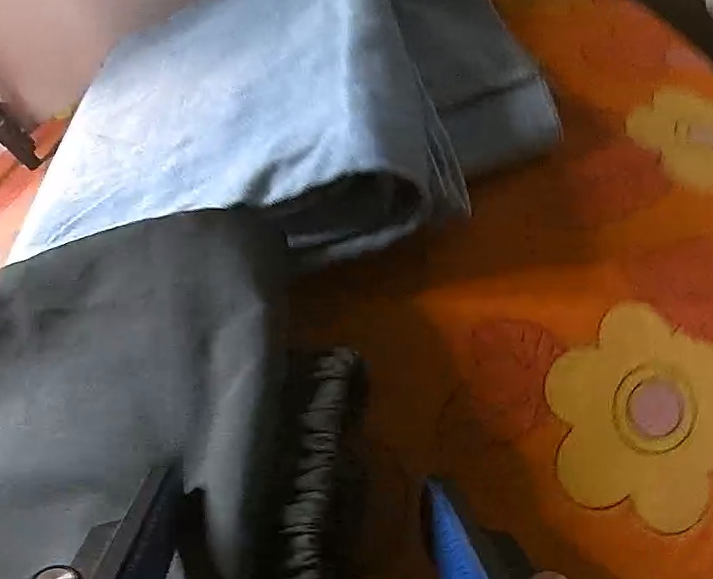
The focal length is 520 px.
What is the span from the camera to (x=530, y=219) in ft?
0.608

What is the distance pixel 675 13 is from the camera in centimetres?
37.6

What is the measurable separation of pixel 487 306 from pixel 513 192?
0.054 m

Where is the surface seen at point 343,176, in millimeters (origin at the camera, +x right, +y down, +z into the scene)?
(-4, -35, 159)

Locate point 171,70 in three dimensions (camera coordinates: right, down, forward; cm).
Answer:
(-10.8, -13.7, 28.4)

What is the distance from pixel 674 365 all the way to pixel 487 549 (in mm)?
98

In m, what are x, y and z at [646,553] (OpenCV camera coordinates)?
(0.081, 0.067, 0.111)

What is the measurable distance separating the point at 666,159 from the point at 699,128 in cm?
3.1

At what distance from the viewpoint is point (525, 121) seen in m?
0.198

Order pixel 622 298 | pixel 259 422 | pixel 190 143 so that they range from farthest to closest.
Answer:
1. pixel 190 143
2. pixel 622 298
3. pixel 259 422

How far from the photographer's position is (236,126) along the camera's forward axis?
0.218 meters

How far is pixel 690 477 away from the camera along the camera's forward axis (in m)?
0.118

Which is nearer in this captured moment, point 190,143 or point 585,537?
point 585,537

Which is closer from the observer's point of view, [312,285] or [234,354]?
[234,354]

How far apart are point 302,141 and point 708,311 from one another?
0.150m

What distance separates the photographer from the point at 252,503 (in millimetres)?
105

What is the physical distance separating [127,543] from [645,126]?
9.33 inches

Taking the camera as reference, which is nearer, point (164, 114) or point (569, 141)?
point (569, 141)

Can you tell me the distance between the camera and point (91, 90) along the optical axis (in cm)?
32.2

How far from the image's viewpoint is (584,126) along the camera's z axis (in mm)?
205

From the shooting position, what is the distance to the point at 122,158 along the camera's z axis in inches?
9.73

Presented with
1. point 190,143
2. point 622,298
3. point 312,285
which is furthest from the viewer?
point 190,143

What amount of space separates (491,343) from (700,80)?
184 mm
